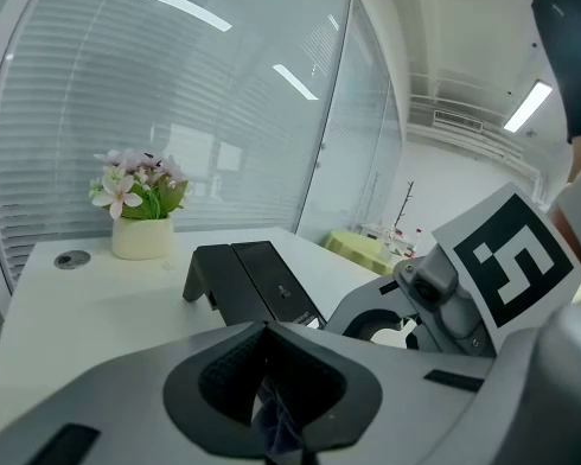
Report the depth value at the spot at pixel x=126, y=209.
A) 22.1 cm
B) 13.0 cm
A)
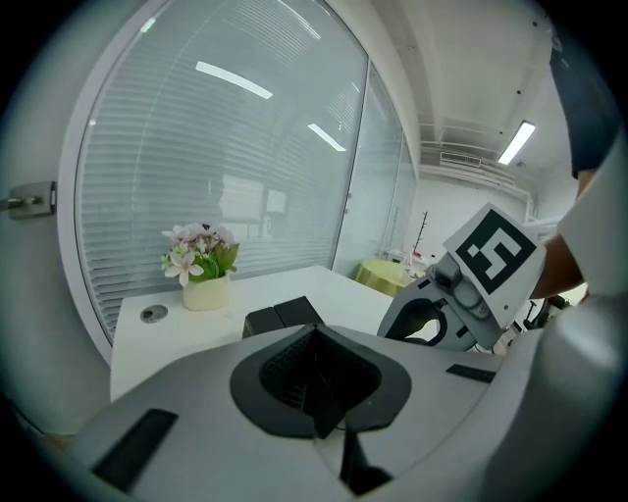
Report the depth value at the spot at pixel x=304, y=228.
A) 68.7 cm
B) 96.5 cm
C) 49.0 cm
D) 135.5 cm
A)
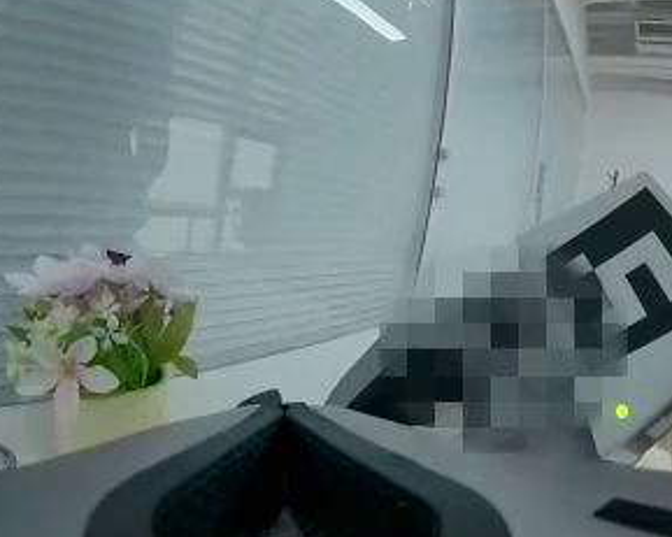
Report the depth value at the spot at pixel x=354, y=394.
A) 11.0 cm
B) 3.7 cm
C) 19.1 cm
D) 6.4 cm
C)
